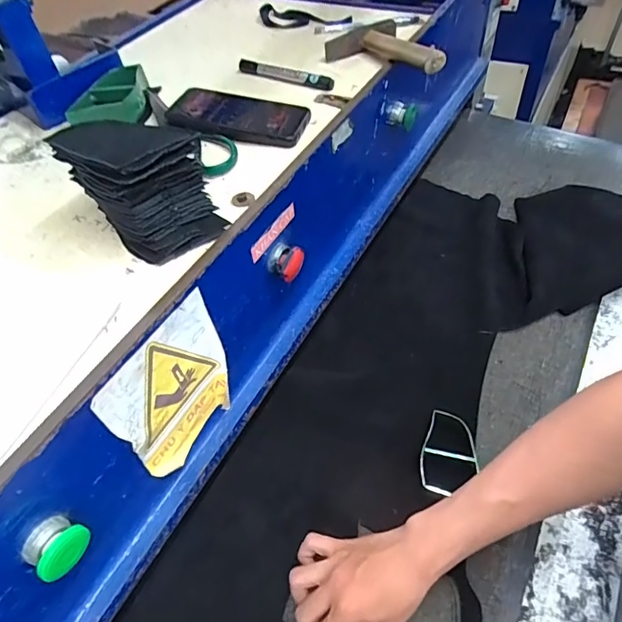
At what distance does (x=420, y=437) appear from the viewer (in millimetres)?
596

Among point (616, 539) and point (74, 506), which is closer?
point (74, 506)

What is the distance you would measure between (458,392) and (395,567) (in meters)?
0.280

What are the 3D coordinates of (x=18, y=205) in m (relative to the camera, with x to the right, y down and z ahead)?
(-0.306, -0.111, 0.483)

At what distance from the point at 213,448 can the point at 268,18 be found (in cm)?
64.4

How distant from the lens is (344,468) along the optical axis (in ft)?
1.880

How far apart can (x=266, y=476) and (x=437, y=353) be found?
0.297 m

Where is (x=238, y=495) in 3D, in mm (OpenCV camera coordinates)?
(-86, 218, 546)

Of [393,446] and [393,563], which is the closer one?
[393,563]

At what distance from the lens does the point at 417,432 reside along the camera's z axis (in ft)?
1.971

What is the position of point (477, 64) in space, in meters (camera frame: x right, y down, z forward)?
(0.349, -0.518, 0.969)

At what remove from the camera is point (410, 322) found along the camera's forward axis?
0.704 meters

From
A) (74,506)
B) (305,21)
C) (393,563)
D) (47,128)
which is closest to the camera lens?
(74,506)

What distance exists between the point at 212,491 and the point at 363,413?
21.5cm

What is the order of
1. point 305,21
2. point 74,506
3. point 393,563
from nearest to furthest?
point 74,506
point 393,563
point 305,21

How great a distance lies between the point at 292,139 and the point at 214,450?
1.162ft

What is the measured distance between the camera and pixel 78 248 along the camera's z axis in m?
0.438

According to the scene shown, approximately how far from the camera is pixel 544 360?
2.168 ft

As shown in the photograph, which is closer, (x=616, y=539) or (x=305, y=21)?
(x=616, y=539)

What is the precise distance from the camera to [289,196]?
1.602 ft

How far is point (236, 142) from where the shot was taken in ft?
1.701

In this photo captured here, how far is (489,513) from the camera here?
1.328ft

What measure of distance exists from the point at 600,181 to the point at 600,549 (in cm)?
73.0
